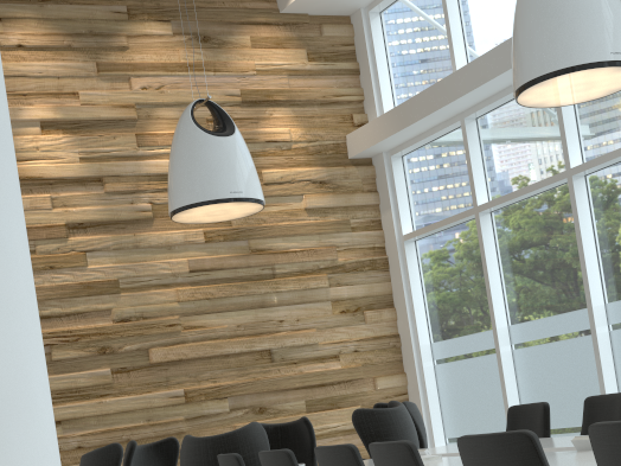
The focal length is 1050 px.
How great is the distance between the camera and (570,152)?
35.2 feet

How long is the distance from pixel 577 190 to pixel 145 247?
497 cm

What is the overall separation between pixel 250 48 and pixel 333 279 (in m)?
3.02

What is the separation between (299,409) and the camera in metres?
12.7

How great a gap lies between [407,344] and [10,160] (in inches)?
410

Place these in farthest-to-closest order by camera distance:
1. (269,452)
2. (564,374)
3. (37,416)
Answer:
(564,374)
(269,452)
(37,416)

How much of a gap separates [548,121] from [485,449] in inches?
305

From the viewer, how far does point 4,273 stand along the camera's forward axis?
3.03m

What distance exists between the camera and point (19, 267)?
311 cm

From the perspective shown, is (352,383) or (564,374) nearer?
(564,374)

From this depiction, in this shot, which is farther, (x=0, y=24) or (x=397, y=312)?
(x=397, y=312)

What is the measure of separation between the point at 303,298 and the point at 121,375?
2.46m

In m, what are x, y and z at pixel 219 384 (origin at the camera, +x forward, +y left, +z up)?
(12.38, 1.08, -1.79)

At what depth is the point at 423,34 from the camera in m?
13.1

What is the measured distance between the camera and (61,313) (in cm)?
1192

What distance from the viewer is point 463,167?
12536mm

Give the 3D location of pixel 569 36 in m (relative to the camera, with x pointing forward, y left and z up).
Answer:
(7.03, -1.69, 1.27)

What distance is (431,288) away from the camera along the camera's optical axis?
43.2 feet

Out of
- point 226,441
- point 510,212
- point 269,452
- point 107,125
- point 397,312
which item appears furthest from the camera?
point 397,312

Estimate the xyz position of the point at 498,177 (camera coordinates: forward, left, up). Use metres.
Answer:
(11.99, -2.12, 0.62)

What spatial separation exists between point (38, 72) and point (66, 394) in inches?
143

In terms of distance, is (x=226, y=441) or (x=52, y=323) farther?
(x=52, y=323)

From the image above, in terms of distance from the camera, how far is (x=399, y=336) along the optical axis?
13410 millimetres
